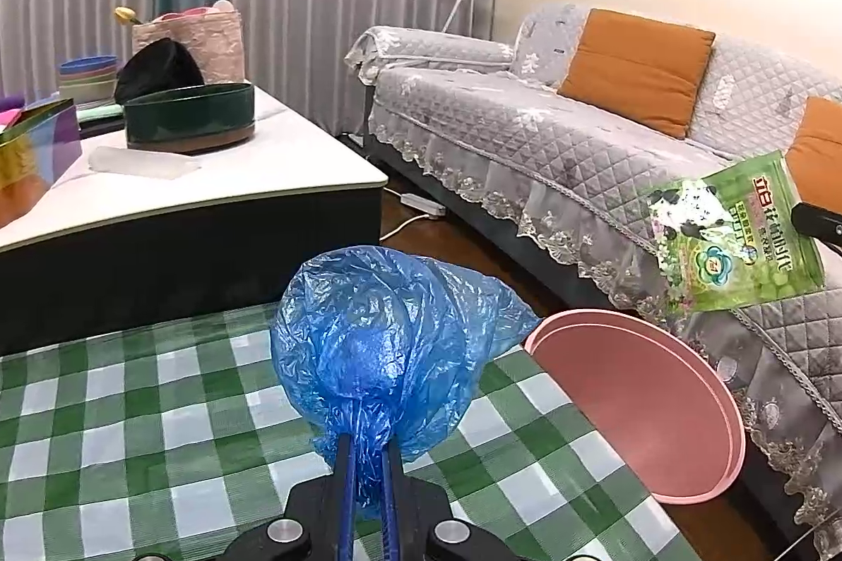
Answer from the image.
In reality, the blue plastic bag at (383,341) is 7.1 cm wide.
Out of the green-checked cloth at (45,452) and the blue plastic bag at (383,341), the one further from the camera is the green-checked cloth.
